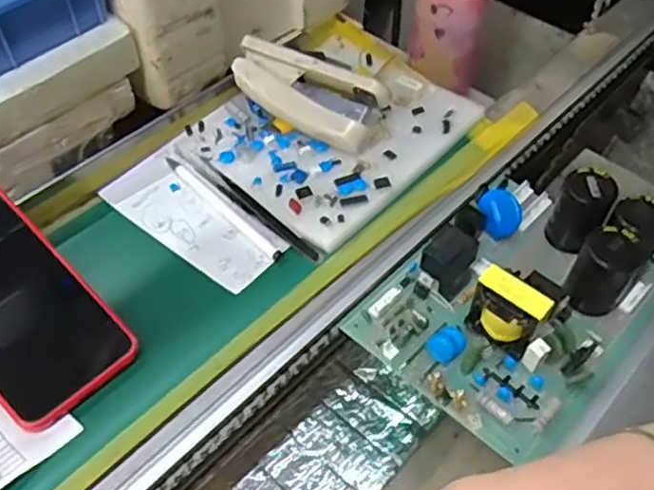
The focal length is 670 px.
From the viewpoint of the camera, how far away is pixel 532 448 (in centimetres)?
37.4

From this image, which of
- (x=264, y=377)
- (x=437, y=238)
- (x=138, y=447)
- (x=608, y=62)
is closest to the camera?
(x=138, y=447)

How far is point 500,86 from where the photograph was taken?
2.588 feet

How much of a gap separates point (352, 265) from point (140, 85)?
0.944 feet

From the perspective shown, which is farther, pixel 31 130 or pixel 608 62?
pixel 608 62

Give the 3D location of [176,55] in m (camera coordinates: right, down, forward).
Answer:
(-0.129, -0.161, 0.576)

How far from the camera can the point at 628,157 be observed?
0.749 metres

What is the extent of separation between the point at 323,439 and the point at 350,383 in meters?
0.048

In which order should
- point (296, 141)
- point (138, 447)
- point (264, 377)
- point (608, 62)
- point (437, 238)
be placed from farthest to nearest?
1. point (608, 62)
2. point (296, 141)
3. point (437, 238)
4. point (264, 377)
5. point (138, 447)

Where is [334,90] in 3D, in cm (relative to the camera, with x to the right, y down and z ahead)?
(0.6, -11.4, 50.1)

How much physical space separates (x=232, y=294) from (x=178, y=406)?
0.082 m

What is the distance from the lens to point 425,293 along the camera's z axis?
43.5cm

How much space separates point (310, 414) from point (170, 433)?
143 mm

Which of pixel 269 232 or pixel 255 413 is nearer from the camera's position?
pixel 255 413

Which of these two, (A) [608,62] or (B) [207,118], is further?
(A) [608,62]

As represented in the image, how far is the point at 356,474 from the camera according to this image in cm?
46.3

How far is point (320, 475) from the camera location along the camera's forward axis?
462mm

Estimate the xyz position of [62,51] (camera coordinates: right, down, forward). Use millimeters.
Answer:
(-208, -152, 532)

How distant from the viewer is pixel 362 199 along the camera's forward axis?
46.1 cm

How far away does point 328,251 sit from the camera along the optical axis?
44.2 cm

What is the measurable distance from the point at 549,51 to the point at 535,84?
20.2cm

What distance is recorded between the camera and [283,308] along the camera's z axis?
1.370 ft

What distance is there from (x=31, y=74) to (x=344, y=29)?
252mm
